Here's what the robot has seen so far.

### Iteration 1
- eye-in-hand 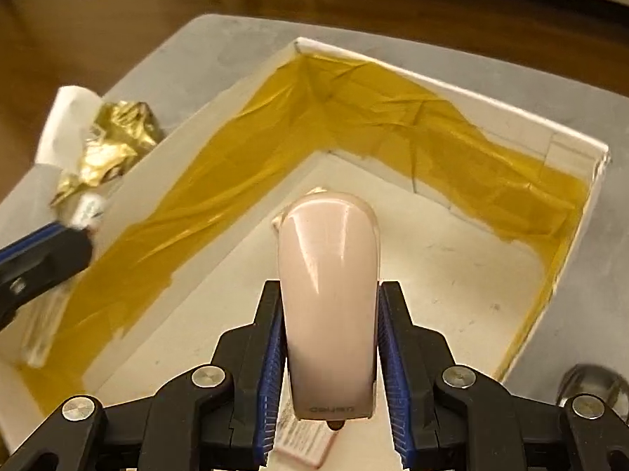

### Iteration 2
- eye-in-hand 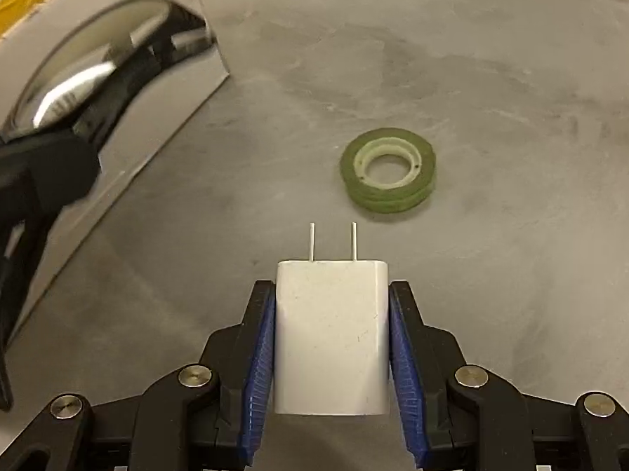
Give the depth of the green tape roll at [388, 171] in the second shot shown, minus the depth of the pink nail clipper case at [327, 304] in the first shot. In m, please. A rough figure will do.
0.13

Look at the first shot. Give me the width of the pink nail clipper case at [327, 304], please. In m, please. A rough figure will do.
0.02

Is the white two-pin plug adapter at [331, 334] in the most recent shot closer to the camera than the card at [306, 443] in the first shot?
Yes.

